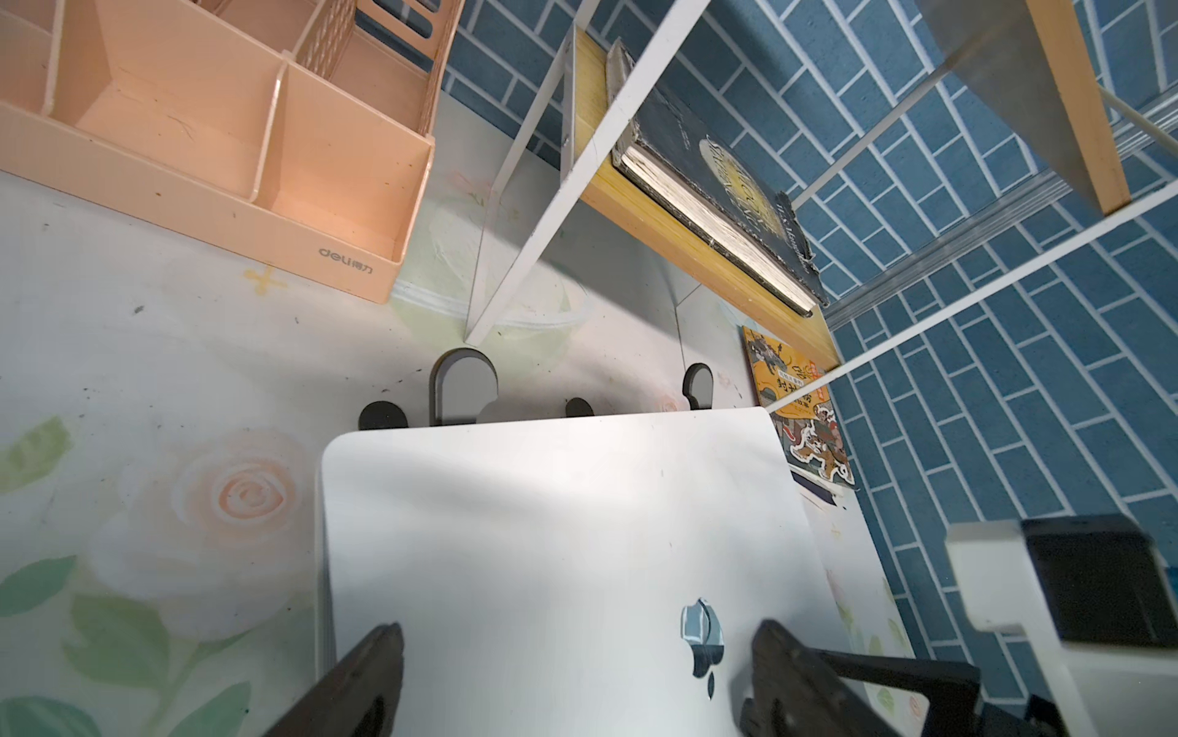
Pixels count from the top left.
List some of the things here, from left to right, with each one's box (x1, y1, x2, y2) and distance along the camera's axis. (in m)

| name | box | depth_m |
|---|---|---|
| silver laptop | [321, 408, 849, 737] | 0.186 |
| black notebook | [607, 40, 829, 317] | 0.259 |
| orange illustrated book | [742, 327, 855, 501] | 0.618 |

